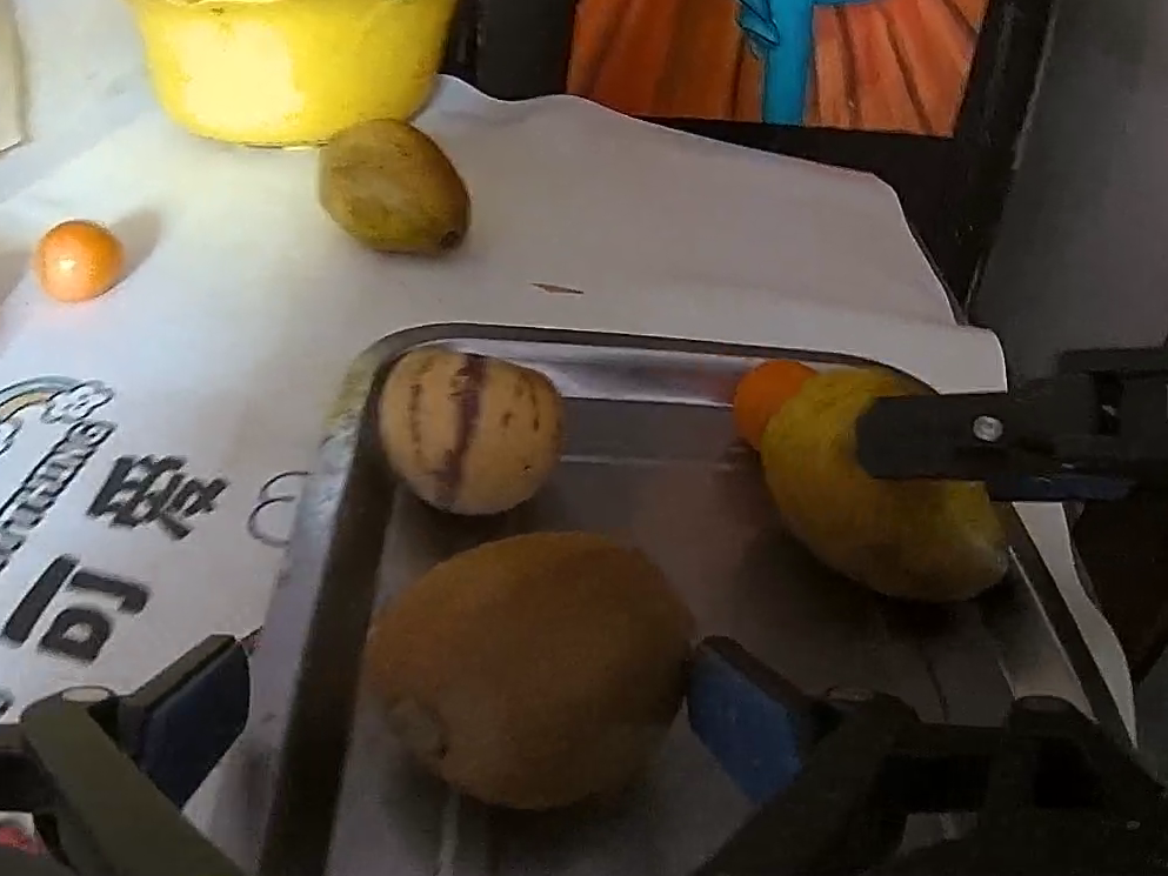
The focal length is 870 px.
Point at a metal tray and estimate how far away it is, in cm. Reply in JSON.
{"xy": [341, 516], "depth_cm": 21.3}
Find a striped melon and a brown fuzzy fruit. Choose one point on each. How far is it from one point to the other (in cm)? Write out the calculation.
Striped melon: pixel (469, 430), depth ≈ 20.8 cm
Brown fuzzy fruit: pixel (529, 663), depth ≈ 14.7 cm
Gap across the image ≈ 4.2 cm
Depth gap = 20.8 − 14.7 = 6.1 cm
Total distance = √(gap across the image² + depth gap²) = √(4.2² + 6.1²) = 7.4 cm
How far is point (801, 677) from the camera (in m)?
0.19
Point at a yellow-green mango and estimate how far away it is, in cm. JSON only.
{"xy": [883, 501], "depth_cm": 18.6}
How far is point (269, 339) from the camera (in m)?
0.30
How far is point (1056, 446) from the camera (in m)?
0.12
